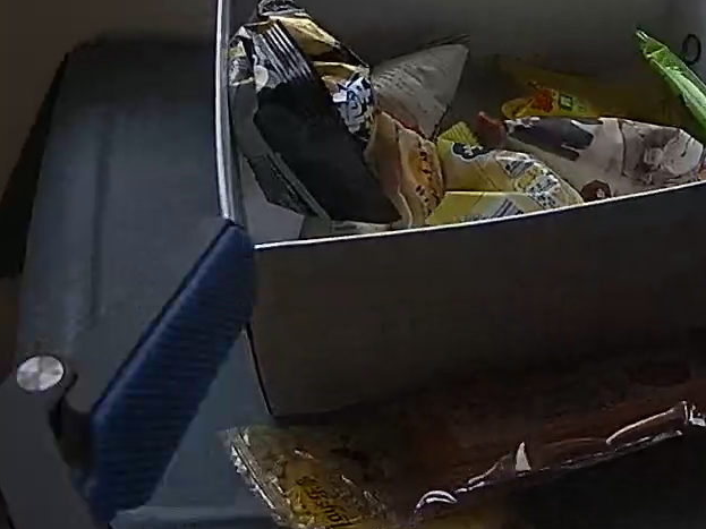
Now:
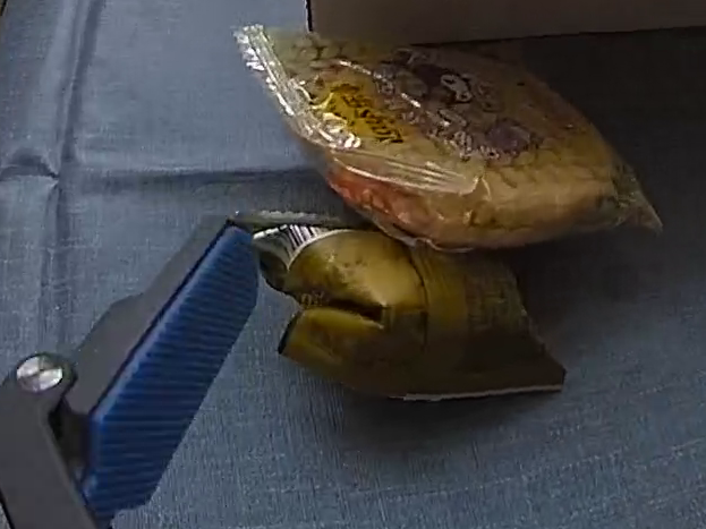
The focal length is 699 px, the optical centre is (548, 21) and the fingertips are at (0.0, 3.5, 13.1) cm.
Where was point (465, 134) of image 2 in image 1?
[394, 511]
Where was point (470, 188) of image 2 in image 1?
out of view
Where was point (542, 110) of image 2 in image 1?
[450, 477]
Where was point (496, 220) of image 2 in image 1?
out of view
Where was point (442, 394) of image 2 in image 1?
out of view
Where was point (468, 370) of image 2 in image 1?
out of view
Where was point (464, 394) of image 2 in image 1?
out of view
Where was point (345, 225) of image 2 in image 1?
out of view
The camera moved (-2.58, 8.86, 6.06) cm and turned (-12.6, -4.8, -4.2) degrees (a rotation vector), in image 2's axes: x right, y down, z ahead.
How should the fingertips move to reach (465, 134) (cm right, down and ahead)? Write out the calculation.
Same point in image 1: (394, 511)
Lens distortion: too large to triangulate
Depth by eye ≈ 16.1 cm
Right of the camera = (x - centre x) × depth / focal length = (465 - 548) × 16.1 / 699 = -1.9 cm
Down from the camera = (y - centre y) × depth / focal length = (134 - 21) × 16.1 / 699 = 2.6 cm
Offset = (right, down, depth) - fingertips = (-1.9, 2.6, 16.1) - (0.0, 3.5, 13.1) = (-1.9, -0.9, 3.0) cm
Between the fingers? no
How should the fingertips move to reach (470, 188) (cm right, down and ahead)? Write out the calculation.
Same point in image 1: out of view, so can't triangulate
Depth by eye ≈ 14.3 cm
Right of the camera = (x - centre x) × depth / focal length = (470 - 548) × 14.3 / 699 = -1.6 cm
Down from the camera = (y - centre y) × depth / focal length = (188 - 21) × 14.3 / 699 = 3.4 cm
Offset = (right, down, depth) - fingertips = (-1.6, 3.4, 14.3) - (0.0, 3.5, 13.1) = (-1.6, -0.1, 1.2) cm
Between the fingers? maybe
